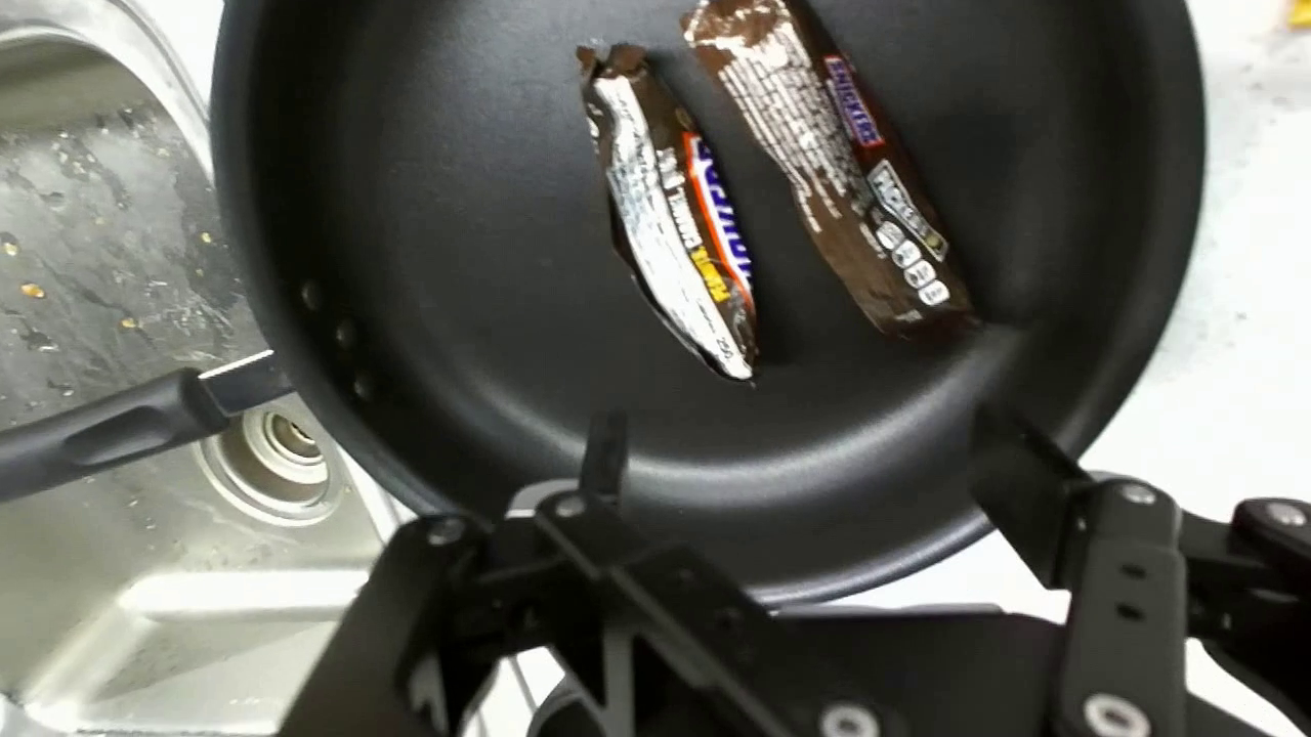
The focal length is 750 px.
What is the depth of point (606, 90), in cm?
22.6
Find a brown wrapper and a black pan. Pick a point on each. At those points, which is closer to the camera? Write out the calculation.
Brown wrapper: pixel (780, 68), depth ≈ 21.5 cm
Black pan: pixel (466, 331), depth ≈ 29.7 cm
Compare the depths: 21.5 < 29.7
Closer to the camera: brown wrapper
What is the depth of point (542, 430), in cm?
31.2
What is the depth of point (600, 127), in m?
0.238
